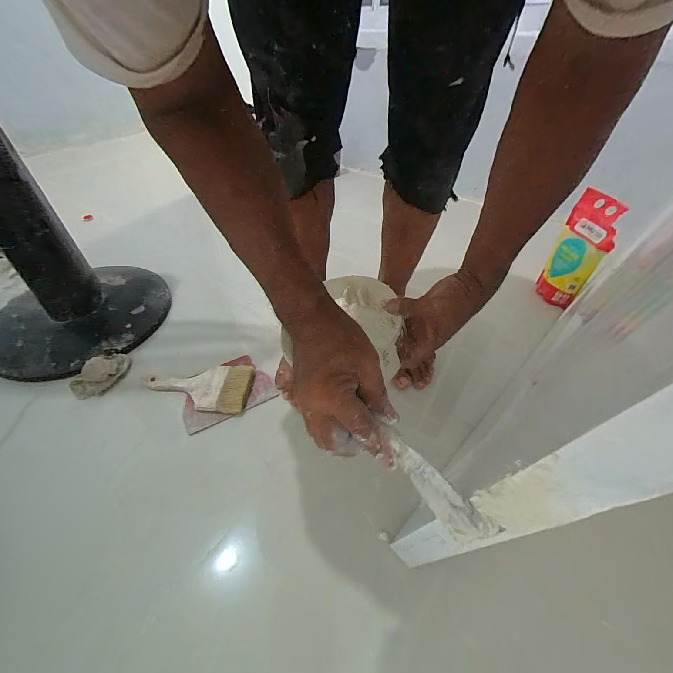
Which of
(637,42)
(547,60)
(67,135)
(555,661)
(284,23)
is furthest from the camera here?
(67,135)

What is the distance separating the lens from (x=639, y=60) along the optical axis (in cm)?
26.1

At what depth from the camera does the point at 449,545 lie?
328 mm

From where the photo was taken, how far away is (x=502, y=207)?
0.372 metres

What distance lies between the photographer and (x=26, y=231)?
60.0 centimetres

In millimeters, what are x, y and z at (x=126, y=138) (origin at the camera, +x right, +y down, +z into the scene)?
(-1024, -968, 1493)

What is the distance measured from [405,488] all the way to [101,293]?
2.566ft

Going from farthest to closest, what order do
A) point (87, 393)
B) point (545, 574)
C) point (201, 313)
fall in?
point (201, 313), point (87, 393), point (545, 574)

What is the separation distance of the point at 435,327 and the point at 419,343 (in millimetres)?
30

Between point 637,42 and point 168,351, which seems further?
point 168,351

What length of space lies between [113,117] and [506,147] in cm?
185.1

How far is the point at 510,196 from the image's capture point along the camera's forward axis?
36.4 cm

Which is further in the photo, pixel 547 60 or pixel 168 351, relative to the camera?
pixel 168 351

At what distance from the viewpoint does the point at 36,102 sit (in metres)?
1.069

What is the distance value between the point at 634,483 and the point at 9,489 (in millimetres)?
826

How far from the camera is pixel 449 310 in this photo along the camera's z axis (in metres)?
0.430

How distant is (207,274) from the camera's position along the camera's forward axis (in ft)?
3.187

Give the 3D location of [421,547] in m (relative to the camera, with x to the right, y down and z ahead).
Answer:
(0.095, 0.236, 0.367)

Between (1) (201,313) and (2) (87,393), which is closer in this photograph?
(2) (87,393)

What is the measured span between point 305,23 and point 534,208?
33.5cm

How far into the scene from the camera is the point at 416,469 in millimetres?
296

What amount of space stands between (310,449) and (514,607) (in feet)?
1.259

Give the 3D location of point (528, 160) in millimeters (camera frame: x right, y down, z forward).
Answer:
(206, -189, 342)
